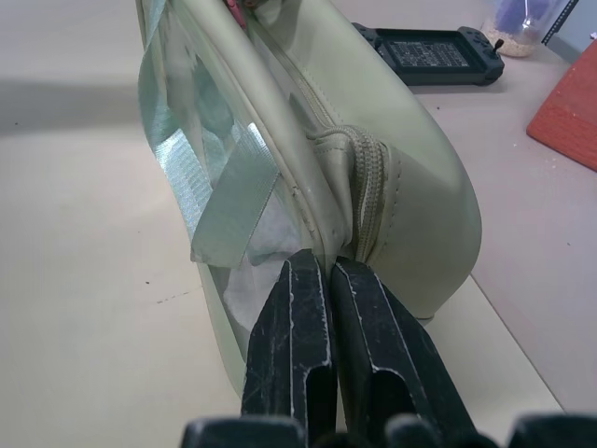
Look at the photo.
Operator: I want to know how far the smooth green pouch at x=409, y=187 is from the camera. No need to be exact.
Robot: around 102 millimetres
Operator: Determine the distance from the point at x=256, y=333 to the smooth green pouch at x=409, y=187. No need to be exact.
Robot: around 60 millimetres
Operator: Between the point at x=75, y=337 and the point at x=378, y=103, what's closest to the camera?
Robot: the point at x=378, y=103
